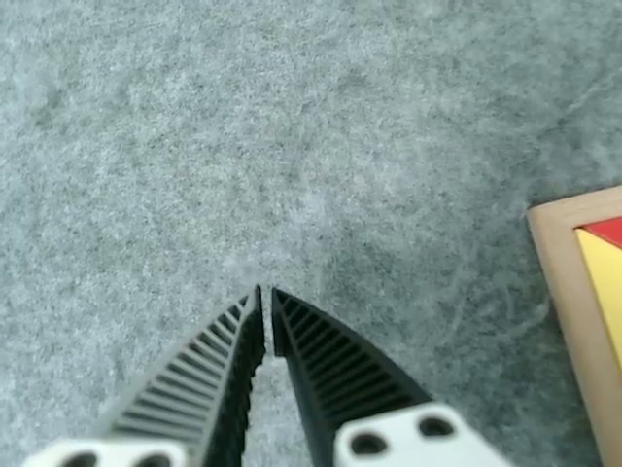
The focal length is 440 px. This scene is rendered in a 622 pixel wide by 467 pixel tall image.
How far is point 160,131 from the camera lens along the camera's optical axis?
18.1cm

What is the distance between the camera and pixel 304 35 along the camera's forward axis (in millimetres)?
172

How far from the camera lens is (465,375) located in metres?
0.14

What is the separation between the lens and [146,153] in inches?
7.11

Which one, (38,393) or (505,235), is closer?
(505,235)

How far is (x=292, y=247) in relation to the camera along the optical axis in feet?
0.53

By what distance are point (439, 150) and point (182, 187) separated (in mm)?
100

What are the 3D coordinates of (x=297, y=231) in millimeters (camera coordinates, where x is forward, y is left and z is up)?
(162, 5, 4)

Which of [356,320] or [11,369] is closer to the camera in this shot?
[356,320]

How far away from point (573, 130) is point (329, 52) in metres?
0.09

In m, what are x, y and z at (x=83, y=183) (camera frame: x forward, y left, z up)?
(0.185, 0.096, 0.025)

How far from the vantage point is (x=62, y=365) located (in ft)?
0.57

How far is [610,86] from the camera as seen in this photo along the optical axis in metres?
0.14

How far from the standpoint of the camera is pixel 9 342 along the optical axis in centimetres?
18.2

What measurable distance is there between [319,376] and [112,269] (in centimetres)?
12.0

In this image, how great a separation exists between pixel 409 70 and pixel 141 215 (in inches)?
4.65

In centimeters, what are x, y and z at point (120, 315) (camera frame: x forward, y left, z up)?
(17.3, 7.5, -2.9)

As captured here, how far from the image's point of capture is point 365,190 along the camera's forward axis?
0.520 ft

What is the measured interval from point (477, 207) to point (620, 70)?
0.211ft

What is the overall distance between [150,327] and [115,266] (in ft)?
0.10

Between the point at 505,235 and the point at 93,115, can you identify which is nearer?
the point at 505,235
